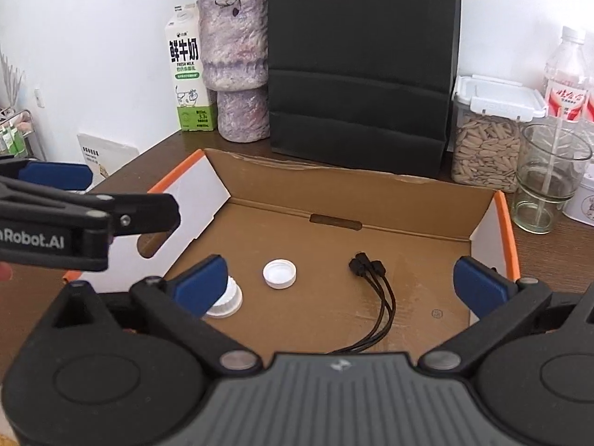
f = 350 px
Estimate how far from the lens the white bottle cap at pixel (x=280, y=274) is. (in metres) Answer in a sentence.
The white bottle cap at pixel (x=280, y=274) is at a depth of 0.312 m.

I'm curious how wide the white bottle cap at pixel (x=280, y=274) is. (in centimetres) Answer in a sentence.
The white bottle cap at pixel (x=280, y=274) is approximately 3.1 cm in width.

